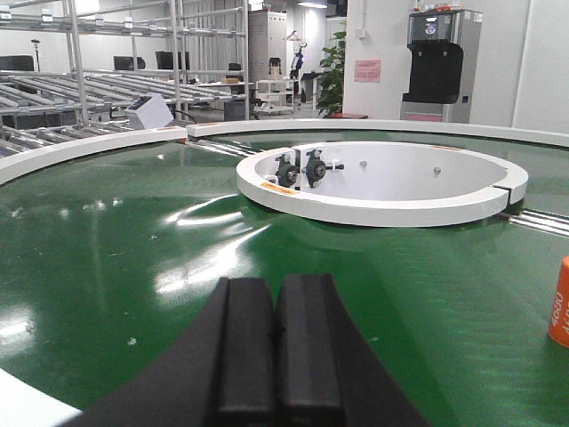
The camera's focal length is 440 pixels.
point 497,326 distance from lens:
17.5 in.
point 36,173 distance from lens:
39.6 in.
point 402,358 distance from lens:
15.5 in.
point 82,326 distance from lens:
17.0 in.
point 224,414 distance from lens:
3.0 in.
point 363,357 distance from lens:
3.5 in.
